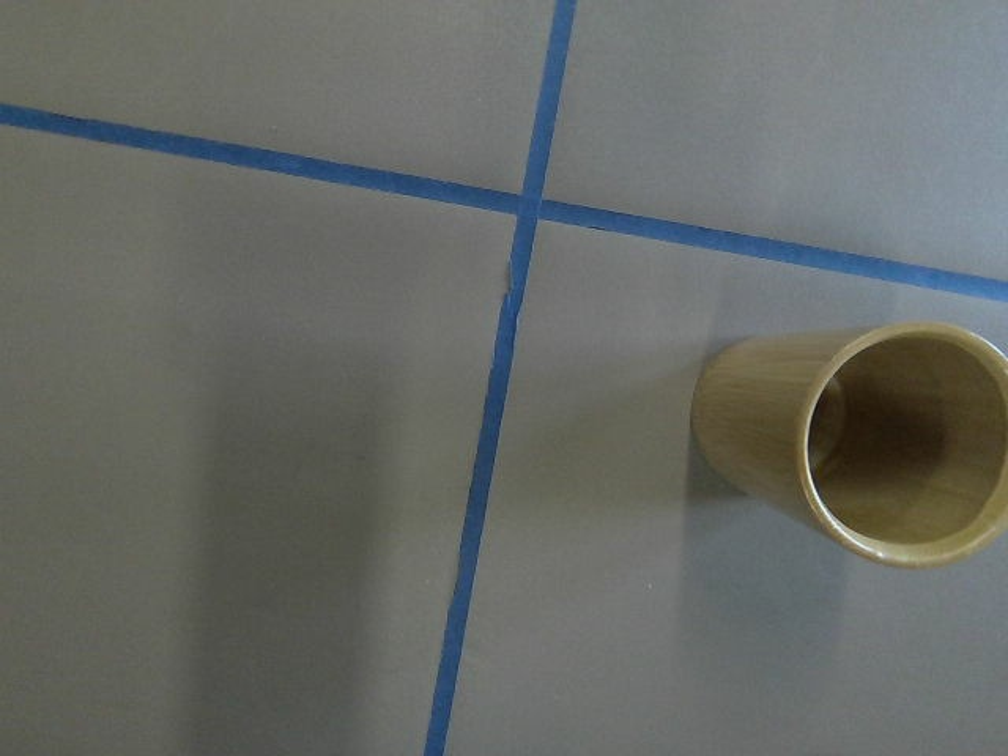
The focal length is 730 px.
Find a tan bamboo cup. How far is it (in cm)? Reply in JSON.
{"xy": [882, 443], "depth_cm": 33.1}
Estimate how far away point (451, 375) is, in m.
0.37
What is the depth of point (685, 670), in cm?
37.7
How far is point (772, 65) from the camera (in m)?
0.36
